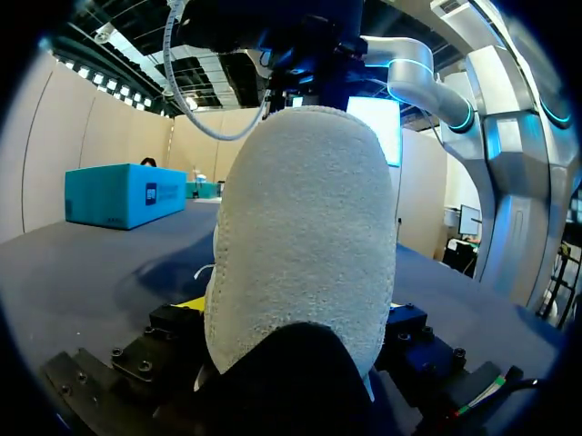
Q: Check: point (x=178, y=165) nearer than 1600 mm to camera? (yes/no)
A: No
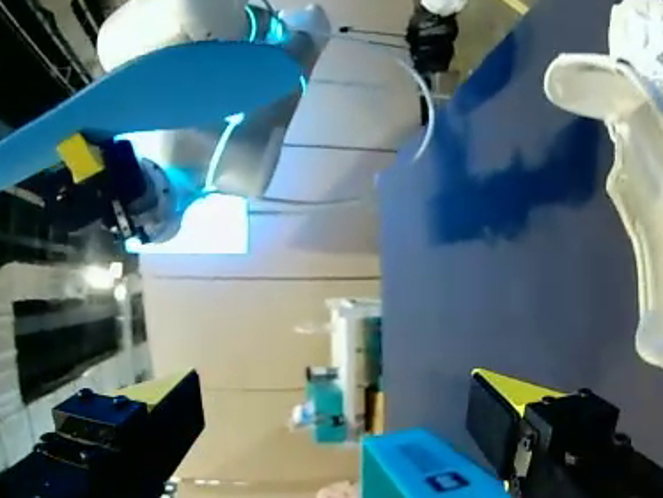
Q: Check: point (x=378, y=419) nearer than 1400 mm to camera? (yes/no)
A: No
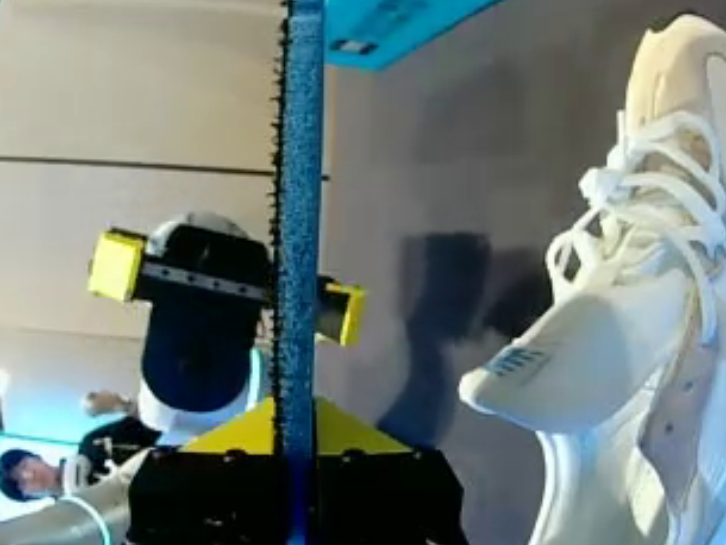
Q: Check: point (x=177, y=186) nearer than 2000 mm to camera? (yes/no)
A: Yes
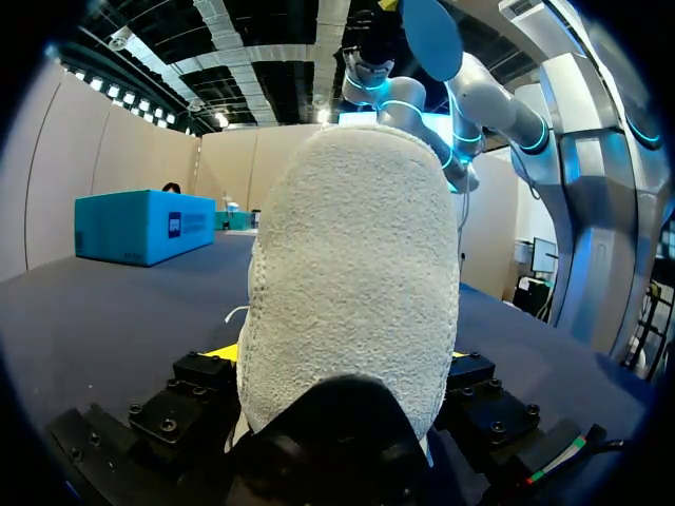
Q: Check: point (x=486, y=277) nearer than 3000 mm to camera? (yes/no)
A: Yes
